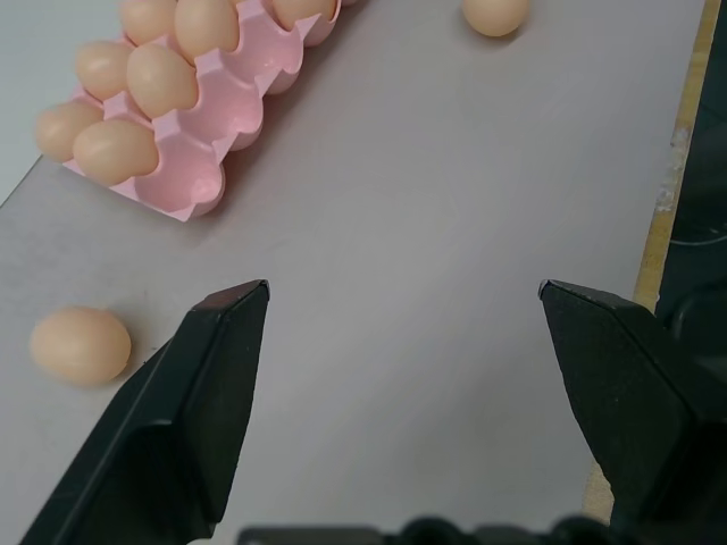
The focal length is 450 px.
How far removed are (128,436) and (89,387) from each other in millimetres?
210

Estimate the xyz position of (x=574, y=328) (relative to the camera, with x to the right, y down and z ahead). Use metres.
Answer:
(0.043, 0.011, 0.092)

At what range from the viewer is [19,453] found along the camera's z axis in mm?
226

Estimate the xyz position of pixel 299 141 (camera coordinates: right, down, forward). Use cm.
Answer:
(-3.9, -7.9, 26.4)

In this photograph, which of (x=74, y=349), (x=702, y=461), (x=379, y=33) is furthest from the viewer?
(x=379, y=33)

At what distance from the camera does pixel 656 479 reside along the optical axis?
0.215 ft

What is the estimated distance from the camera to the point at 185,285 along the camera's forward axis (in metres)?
0.243

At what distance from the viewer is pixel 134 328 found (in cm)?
24.0

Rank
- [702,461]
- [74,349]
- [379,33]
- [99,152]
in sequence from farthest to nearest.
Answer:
[379,33] > [99,152] > [74,349] > [702,461]

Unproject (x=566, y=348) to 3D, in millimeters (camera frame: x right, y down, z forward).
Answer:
(43, 16, 96)

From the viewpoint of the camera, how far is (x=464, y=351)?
19.2 centimetres

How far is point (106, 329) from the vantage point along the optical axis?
219 mm

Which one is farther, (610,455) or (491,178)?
(491,178)

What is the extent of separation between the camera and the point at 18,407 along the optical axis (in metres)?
0.236

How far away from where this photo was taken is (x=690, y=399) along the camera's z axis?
2.40 inches

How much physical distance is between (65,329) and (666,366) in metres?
0.237

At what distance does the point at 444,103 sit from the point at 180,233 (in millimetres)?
168

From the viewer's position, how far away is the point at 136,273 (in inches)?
9.97

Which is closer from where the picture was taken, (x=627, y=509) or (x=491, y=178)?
(x=627, y=509)

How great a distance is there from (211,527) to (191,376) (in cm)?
2.6

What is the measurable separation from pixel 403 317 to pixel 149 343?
135 millimetres

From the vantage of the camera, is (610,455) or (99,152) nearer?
(610,455)

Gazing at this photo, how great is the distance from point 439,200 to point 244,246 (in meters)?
0.107
